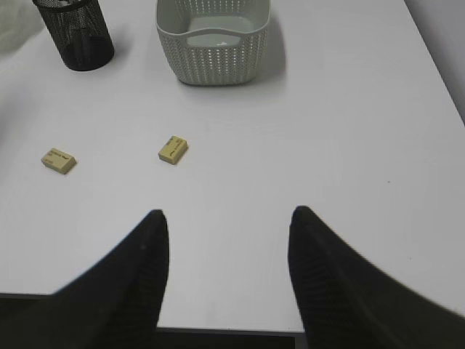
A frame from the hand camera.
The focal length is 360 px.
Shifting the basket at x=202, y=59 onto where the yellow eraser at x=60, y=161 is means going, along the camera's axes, 15.6 centimetres left, 12.7 centimetres down and 4.0 centimetres back.
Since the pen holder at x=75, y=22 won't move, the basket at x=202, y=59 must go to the left in the image to meet it.
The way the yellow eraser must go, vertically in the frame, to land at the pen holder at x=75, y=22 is up.
